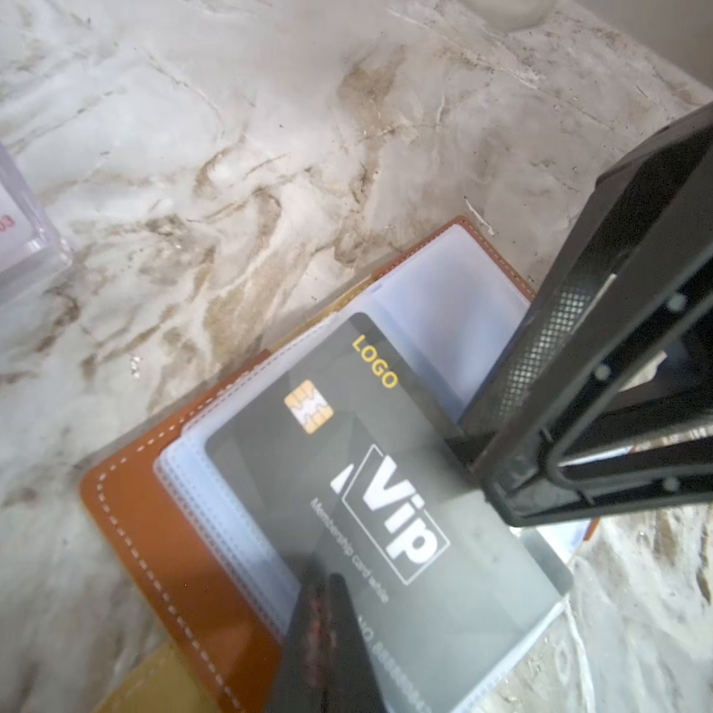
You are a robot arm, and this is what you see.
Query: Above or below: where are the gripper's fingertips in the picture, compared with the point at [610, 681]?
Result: above
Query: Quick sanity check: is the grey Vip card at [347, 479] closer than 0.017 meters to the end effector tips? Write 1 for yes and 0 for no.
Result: 0
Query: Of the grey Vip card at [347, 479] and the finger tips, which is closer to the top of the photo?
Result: the grey Vip card at [347, 479]
